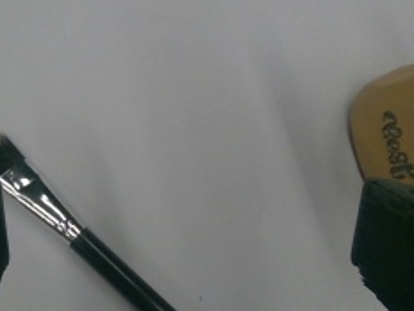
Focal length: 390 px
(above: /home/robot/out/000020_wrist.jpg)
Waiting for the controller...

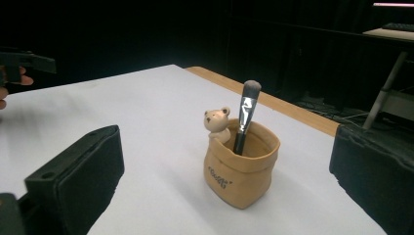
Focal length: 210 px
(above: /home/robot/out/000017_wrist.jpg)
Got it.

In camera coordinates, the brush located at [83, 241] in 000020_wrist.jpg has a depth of 17.4 cm.
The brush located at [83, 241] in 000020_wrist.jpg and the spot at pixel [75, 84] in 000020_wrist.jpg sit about 8.2 cm from each other.
